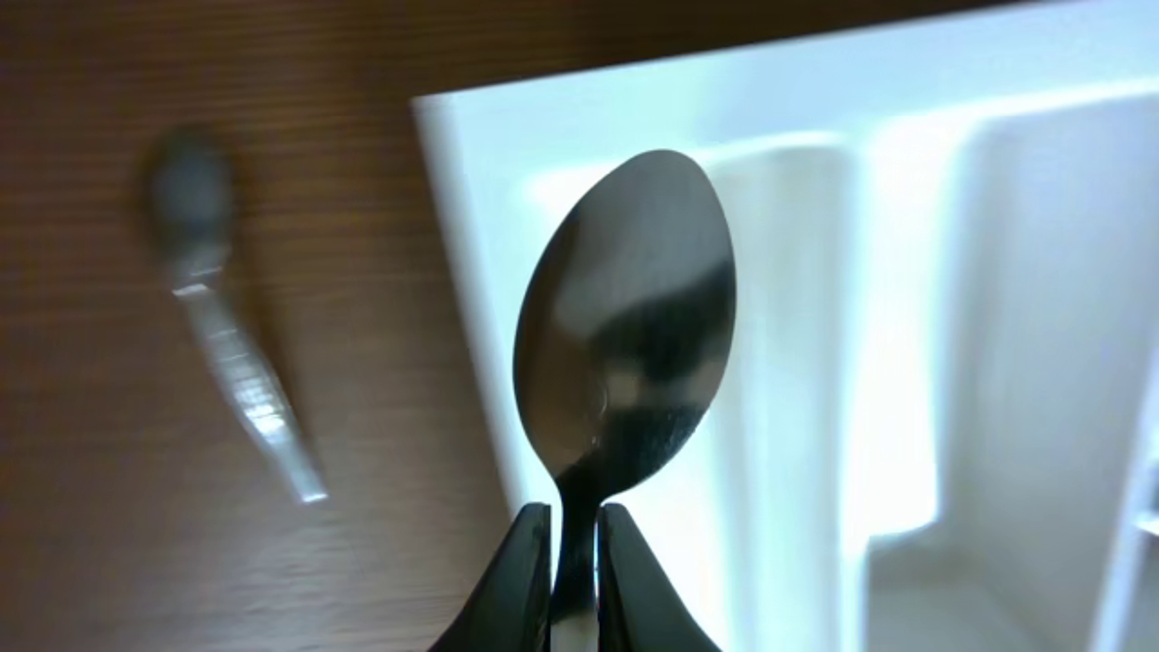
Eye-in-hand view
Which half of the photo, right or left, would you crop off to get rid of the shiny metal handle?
Left
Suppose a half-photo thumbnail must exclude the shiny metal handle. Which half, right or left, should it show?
Right
